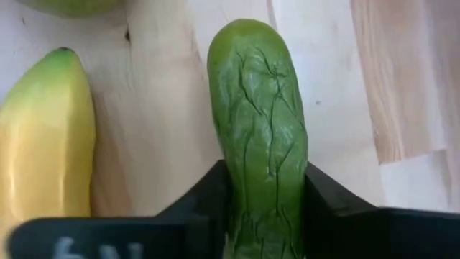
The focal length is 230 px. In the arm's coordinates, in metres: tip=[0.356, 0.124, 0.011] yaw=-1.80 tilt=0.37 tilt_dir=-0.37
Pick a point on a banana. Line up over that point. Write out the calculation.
Banana: at (43, 137)
Going straight down, the gripper lands at: (253, 170)
Error right in the image ≈ -0.089 m
Error up in the image ≈ 0.014 m
Image right, in the arm's axes = (cos(yaw), sin(yaw)) = (cos(-1.80), sin(-1.80)) = (-0.227, -0.974)
Image up, in the arm's axes = (-sin(yaw), cos(yaw)) = (0.974, -0.227)
Move = error right · image right + error up · image up = -0.089 · (-0.227, -0.974) + 0.014 · (0.974, -0.227) = (0.034, 0.084) m
New position = tip + move = (0.356, 0.124) + (0.034, 0.084) = (0.390, 0.208) m
Length of the move = √(0.034² + 0.084²) = 0.091 m
Already lined up (within 0.02 m)? 0.091 ≥ 0.02, so no
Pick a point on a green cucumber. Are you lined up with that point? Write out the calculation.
Green cucumber: at (259, 108)
Going straight down, the gripper lands at: (253, 170)
Error right in the image ≈ -0.002 m
Error up in the image ≈ 0.026 m
Image right, in the arm's axes = (cos(yaw), sin(yaw)) = (cos(-1.80), sin(-1.80)) = (-0.227, -0.974)
Image up, in the arm's axes = (-sin(yaw), cos(yaw)) = (0.974, -0.227)
Move = error right · image right + error up · image up = -0.002 · (-0.227, -0.974) + 0.026 · (0.974, -0.227) = (0.026, -0.004) m
New position = tip + move = (0.356, 0.124) + (0.026, -0.004) = (0.382, 0.120) m
Length of the move = √(0.026² + (-0.004)²) = 0.026 m
Lined up (within 0.02 m)? 0.026 ≥ 0.02, so no
